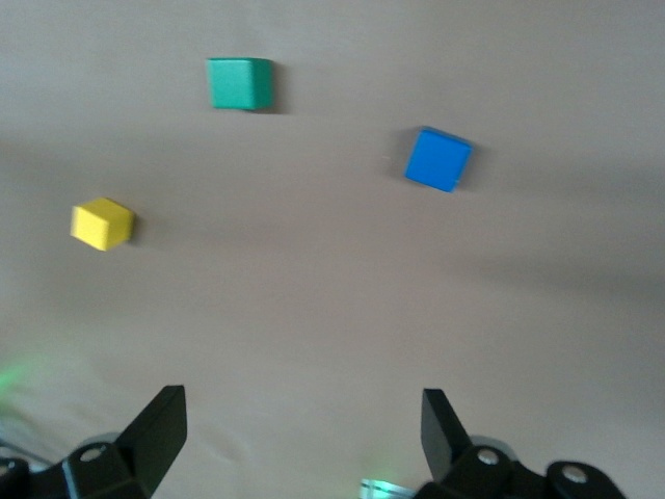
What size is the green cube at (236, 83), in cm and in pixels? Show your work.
True size ≈ 6.6 cm
Edges: (209, 83), (271, 83)
Apparent size = 271 − 209 = 62 px
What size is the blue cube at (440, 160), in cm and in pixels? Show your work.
True size ≈ 5.2 cm
Edges: (412, 150), (463, 169)
Apparent size = √((463 − 412)² + (169 − 150)²) = 54 px
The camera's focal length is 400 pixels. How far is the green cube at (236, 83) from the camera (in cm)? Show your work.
Depth = focal length × true size / apparent size = 400 × 6.6 / 62 = 42.6 cm
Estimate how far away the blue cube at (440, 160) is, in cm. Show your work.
Depth = focal length × true size / apparent size = 400 × 5.2 / 54 = 38.5 cm
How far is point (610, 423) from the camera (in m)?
0.50
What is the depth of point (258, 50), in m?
0.44
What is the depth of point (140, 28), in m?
0.47
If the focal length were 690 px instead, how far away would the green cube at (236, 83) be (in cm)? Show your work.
Depth = focal length × true size / apparent size = 690 × 6.6 / 62 = 73.5 cm
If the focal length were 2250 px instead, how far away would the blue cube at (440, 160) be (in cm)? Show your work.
Depth = focal length × true size / apparent size = 2250 × 5.2 / 54 = 216.7 cm
